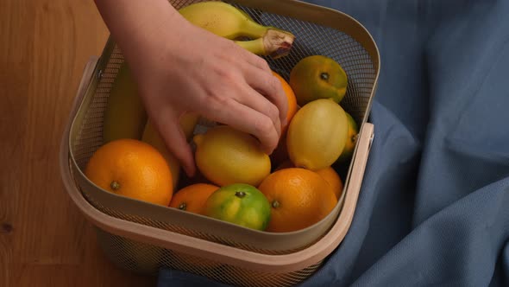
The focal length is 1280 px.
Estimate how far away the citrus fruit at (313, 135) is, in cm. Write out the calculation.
Edges: (316, 99), (316, 170)
Real size ≈ 5.5 cm
Apparent size = 170 - 99 = 71 px
Depth = focal length * real size / apparent size = 1280 * 5.5 / 71 = 99.2 cm
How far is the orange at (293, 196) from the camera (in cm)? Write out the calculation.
Edges: (259, 190), (333, 190)
Real size ≈ 5.7 cm
Apparent size = 333 - 259 = 74 px
Depth = focal length * real size / apparent size = 1280 * 5.7 / 74 = 98.6 cm
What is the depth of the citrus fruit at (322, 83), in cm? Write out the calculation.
Edges: (289, 80), (347, 80)
Real size ≈ 4.8 cm
Apparent size = 347 - 289 = 58 px
Depth = focal length * real size / apparent size = 1280 * 4.8 / 58 = 105.9 cm
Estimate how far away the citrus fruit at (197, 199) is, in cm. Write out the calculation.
Edges: (169, 205), (218, 187)
Real size ≈ 4.0 cm
Apparent size = sqrt((218 - 169)^2 + (205 - 187)^2) = 52 px
Depth = focal length * real size / apparent size = 1280 * 4.0 / 52 = 98.5 cm
